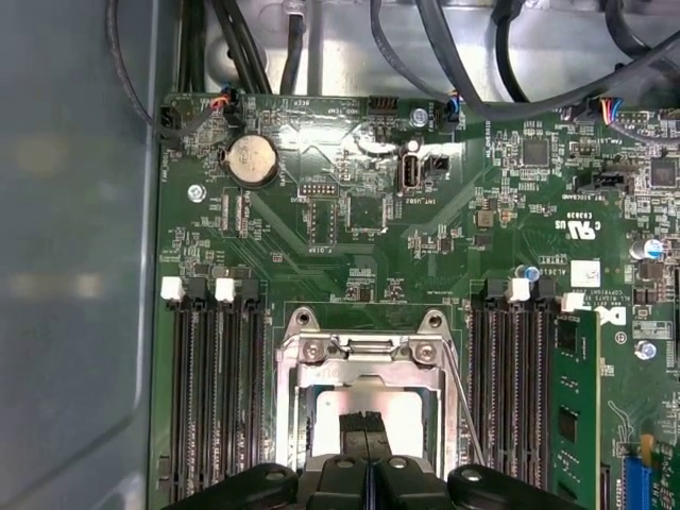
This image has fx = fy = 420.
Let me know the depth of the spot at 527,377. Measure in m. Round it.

0.18 m

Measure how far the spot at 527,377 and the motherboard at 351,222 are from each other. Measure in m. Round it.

0.10 m

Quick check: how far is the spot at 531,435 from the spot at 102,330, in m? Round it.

0.17 m

